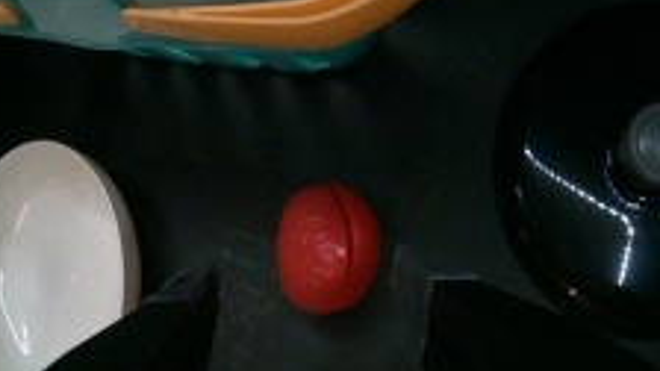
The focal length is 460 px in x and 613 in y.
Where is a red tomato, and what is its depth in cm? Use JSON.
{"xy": [325, 248], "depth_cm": 19.2}
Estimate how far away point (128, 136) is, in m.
0.28
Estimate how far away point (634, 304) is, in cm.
18.6
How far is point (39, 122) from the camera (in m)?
0.30
